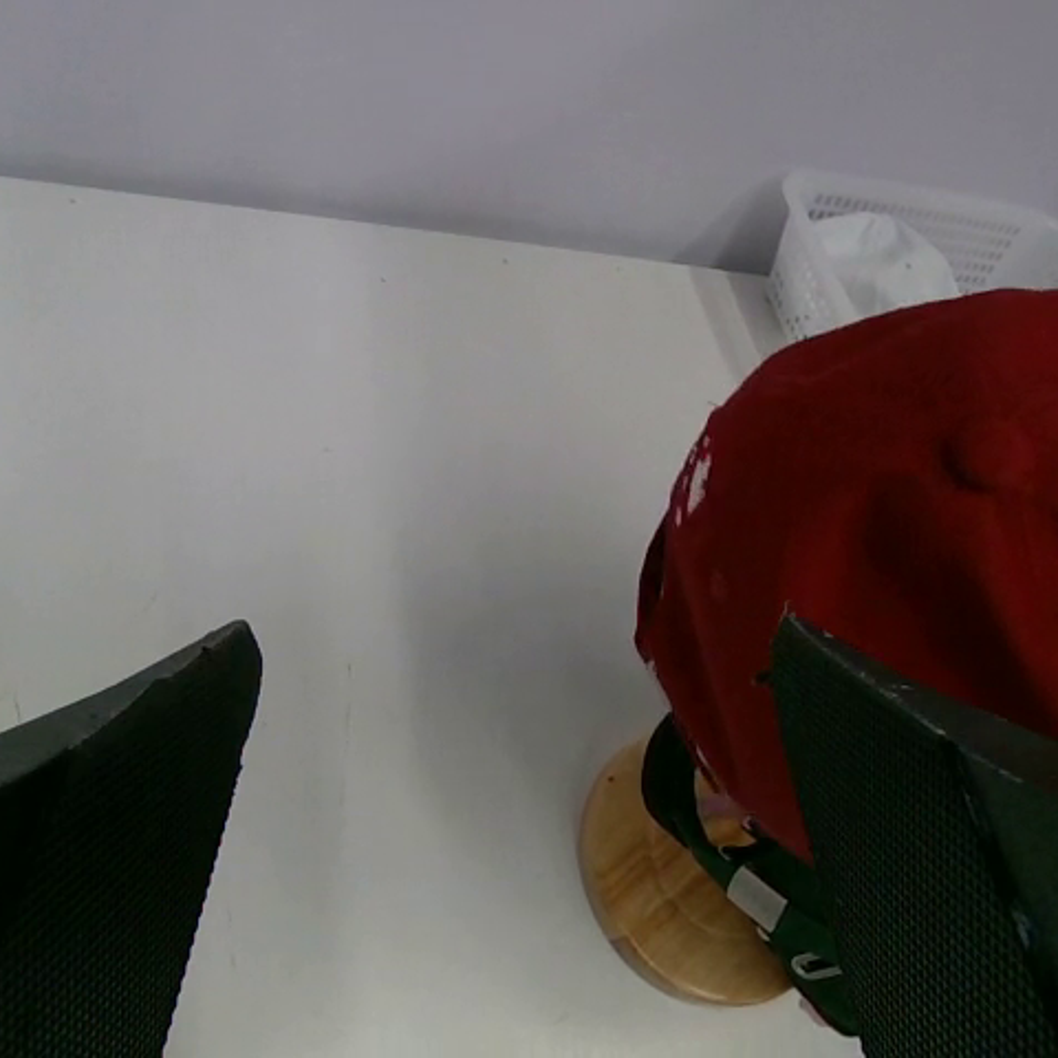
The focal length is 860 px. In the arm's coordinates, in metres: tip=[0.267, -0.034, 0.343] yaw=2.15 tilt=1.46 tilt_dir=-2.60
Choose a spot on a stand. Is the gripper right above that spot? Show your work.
Stand: pixel (657, 882)
Where the gripper would land: (326, 921)
Offset right in the image ≈ 0.165 m
Offset up in the image ≈ 0.022 m
Image right, in the arm's axes = (cos(yaw), sin(yaw)) = (cos(2.15), sin(2.15)) = (-0.547, 0.837)
Image up, in the arm's axes = (-sin(yaw), cos(yaw)) = (-0.837, -0.547)
Move = offset right · image right + offset up · image up = 0.165 · (-0.547, 0.837) + 0.022 · (-0.837, -0.547) = (-0.109, 0.126) m
Target = tip + move = (0.267, -0.034) + (-0.109, 0.126) = (0.158, 0.092) m
Distance to move = √((-0.109)² + 0.126²) = 0.167 m
Lined up (within 0.02 m)? 0.167 ≥ 0.02, so no
